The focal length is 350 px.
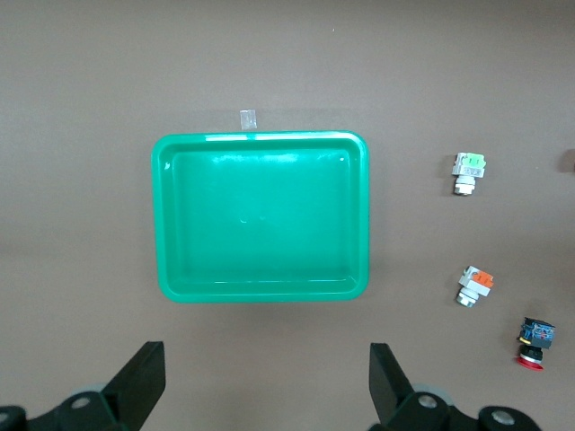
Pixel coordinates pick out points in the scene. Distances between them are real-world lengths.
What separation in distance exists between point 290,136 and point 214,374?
438 millimetres

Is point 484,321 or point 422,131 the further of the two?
point 484,321

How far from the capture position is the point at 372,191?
57.4cm

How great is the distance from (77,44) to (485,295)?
2.540 ft

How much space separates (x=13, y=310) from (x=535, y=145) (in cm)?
93.0

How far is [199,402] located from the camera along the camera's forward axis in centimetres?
62.9

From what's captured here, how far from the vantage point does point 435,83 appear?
547 millimetres

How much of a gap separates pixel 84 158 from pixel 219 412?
0.504 meters

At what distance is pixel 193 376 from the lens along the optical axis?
62.2 centimetres

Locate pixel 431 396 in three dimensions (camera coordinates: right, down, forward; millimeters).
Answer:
(43, 55, 106)

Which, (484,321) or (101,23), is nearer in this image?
(101,23)

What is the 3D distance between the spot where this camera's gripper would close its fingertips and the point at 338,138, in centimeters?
42.2

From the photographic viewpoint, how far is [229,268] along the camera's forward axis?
1.942 feet

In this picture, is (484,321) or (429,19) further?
(484,321)

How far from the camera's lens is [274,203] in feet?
1.901

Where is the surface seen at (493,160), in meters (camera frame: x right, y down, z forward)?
(0.331, -0.096, 0.563)

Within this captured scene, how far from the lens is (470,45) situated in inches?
21.23

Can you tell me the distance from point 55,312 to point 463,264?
28.08 inches

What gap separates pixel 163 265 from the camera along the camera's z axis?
21.76 inches

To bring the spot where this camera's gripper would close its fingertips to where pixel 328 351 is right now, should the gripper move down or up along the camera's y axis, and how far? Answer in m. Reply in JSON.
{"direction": "down", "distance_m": 0.171}

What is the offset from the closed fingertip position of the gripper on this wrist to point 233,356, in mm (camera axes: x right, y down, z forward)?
(-91, 182, 453)

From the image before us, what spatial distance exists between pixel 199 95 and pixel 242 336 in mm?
411

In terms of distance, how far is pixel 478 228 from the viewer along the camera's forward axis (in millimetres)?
580

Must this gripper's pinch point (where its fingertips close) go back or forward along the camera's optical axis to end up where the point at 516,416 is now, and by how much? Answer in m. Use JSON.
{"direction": "back", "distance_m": 0.069}

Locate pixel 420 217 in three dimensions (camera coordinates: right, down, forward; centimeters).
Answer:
(21.6, -0.3, 57.9)
